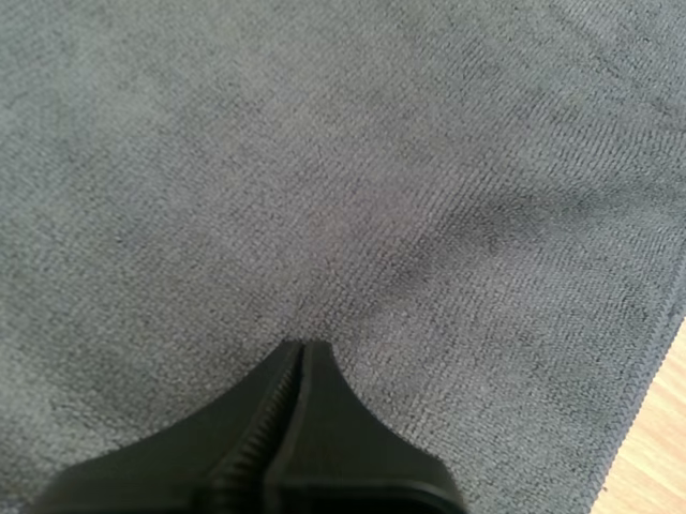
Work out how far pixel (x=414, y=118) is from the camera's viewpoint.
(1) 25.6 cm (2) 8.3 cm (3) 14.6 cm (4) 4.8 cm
3

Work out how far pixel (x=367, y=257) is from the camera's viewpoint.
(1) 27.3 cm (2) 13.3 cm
2

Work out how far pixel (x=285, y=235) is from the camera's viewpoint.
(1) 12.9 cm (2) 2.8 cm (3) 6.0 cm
1

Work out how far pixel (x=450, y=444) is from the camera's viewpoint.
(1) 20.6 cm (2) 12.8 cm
2

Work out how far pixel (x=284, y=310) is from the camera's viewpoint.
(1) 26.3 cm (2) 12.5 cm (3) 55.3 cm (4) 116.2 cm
2

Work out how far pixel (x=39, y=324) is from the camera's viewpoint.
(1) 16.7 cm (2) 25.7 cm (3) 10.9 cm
3

